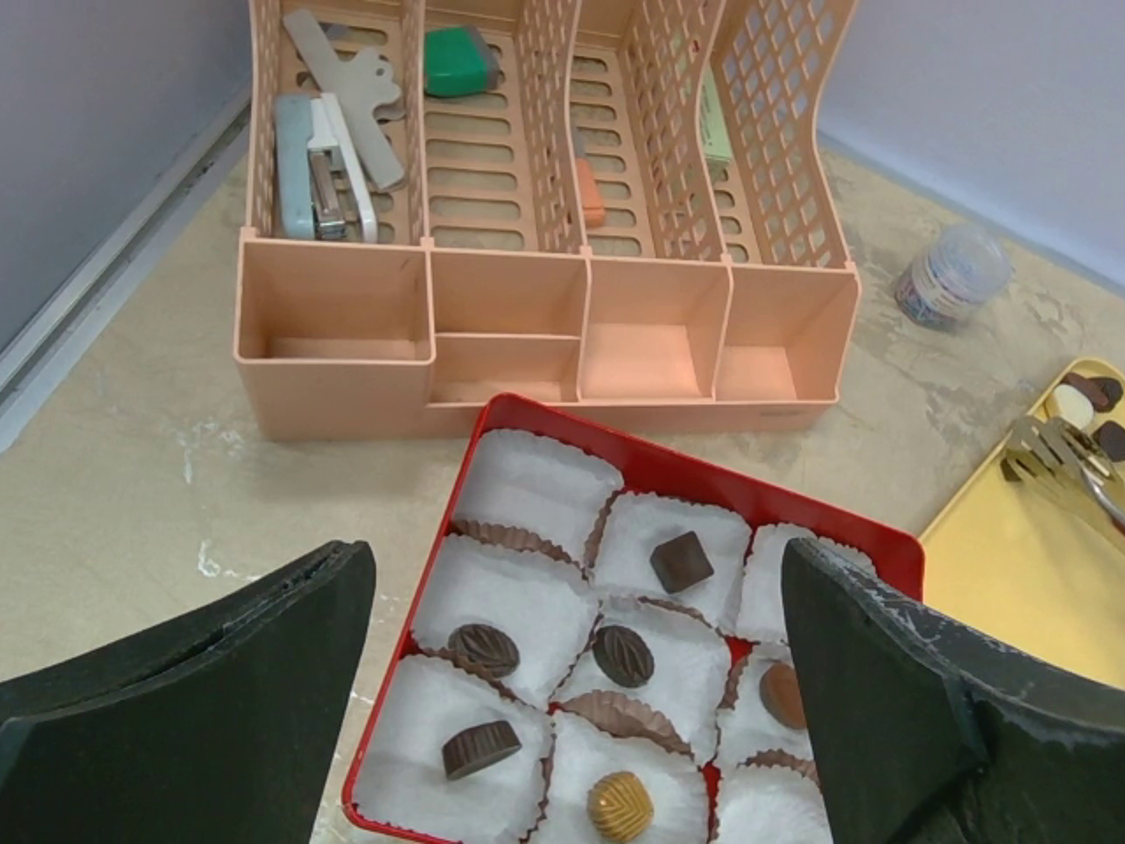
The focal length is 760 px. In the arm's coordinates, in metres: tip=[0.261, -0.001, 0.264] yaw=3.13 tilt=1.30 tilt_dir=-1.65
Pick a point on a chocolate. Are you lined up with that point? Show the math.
Chocolate: at (486, 742)
Going straight down, the gripper lands at: (460, 699)
Error right in the image ≈ 0.013 m
Error up in the image ≈ -0.019 m
Image right, in the arm's axes = (cos(yaw), sin(yaw)) = (cos(3.13), sin(3.13)) = (-1.000, 0.012)
Image up, in the arm's axes = (-sin(yaw), cos(yaw)) = (-0.012, -1.000)
Move = error right × image right + error up × image up = 0.013 × (-1.000, 0.012) + (-0.019) × (-0.012, -1.000) = (-0.013, 0.019) m
Target = tip + move = (0.261, -0.001) + (-0.013, 0.019) = (0.248, 0.018) m
Distance to move = √((-0.013)² + 0.019²) = 0.023 m
Lined up (within 0.02 m)? 0.023 ≥ 0.02, so no
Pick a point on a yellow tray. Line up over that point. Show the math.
Yellow tray: at (1029, 575)
Going straight down, the gripper lands at: (460, 699)
Error right in the image ≈ 0.359 m
Error up in the image ≈ 0.090 m
Image right, in the arm's axes = (cos(yaw), sin(yaw)) = (cos(3.13), sin(3.13)) = (-1.000, 0.012)
Image up, in the arm's axes = (-sin(yaw), cos(yaw)) = (-0.012, -1.000)
Move = error right × image right + error up × image up = 0.359 × (-1.000, 0.012) + 0.090 × (-0.012, -1.000) = (-0.360, -0.086) m
Target = tip + move = (0.261, -0.001) + (-0.360, -0.086) = (-0.099, -0.087) m
Distance to move = √((-0.360)² + (-0.086)²) = 0.370 m
Already lined up (within 0.02 m)? 0.370 ≥ 0.02, so no
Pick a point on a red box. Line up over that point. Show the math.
Red box: at (661, 473)
Going straight down, the gripper lands at: (460, 699)
Error right in the image ≈ 0.094 m
Error up in the image ≈ 0.116 m
Image right, in the arm's axes = (cos(yaw), sin(yaw)) = (cos(3.13), sin(3.13)) = (-1.000, 0.012)
Image up, in the arm's axes = (-sin(yaw), cos(yaw)) = (-0.012, -1.000)
Move = error right × image right + error up × image up = 0.094 × (-1.000, 0.012) + 0.116 × (-0.012, -1.000) = (-0.095, -0.115) m
Target = tip + move = (0.261, -0.001) + (-0.095, -0.115) = (0.166, -0.116) m
Distance to move = √((-0.095)² + (-0.115)²) = 0.149 m
Already lined up (within 0.02 m)? 0.149 ≥ 0.02, so no
